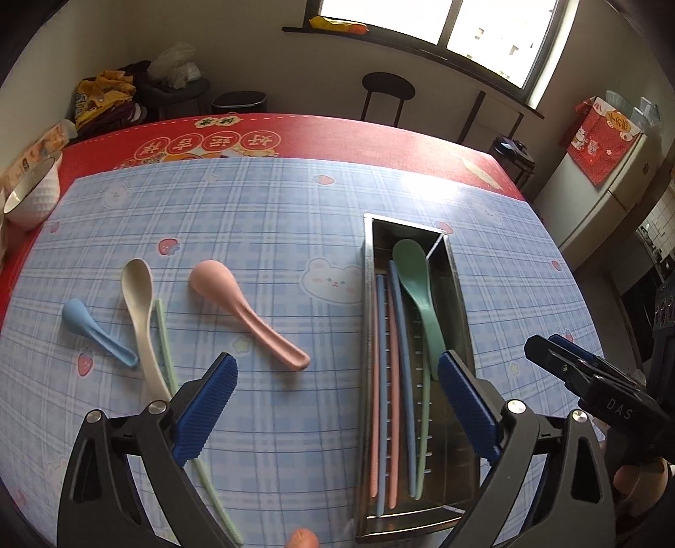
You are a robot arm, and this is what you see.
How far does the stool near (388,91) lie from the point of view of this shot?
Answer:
36.7 in or so.
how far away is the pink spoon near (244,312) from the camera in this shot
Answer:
It's roughly 8.3 in from the lens.
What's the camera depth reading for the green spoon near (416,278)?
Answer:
The camera is 10.1 in from the green spoon near (416,278).
